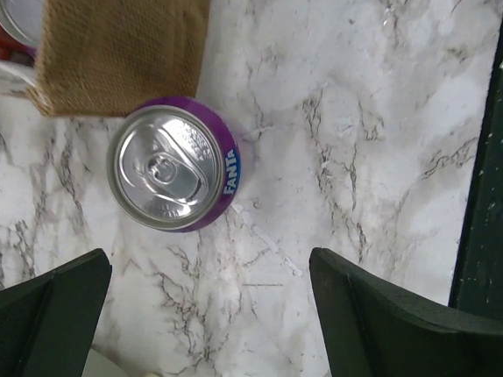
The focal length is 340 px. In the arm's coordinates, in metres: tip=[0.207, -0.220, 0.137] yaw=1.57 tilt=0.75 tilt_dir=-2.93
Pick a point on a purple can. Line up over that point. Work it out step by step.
Purple can: pixel (174, 168)
Going straight down, the gripper lands at: (244, 215)
Gap right in the picture ~ -0.016 m
Gap up in the picture ~ 0.037 m
Picture right, in the arm's axes = (cos(yaw), sin(yaw)) = (cos(1.57), sin(1.57)) = (0.001, 1.000)
Picture up, in the arm's axes = (-sin(yaw), cos(yaw)) = (-1.000, 0.001)
Move = gap right * picture right + gap up * picture up = -0.016 * (0.001, 1.000) + 0.037 * (-1.000, 0.001) = (-0.037, -0.016) m
New position = tip + move = (0.207, -0.220) + (-0.037, -0.016) = (0.170, -0.236) m
Length of the move = sqrt((-0.037)**2 + (-0.016)**2) = 0.040 m
Already lined up (within 0.02 m)? 0.040 >= 0.02, so no
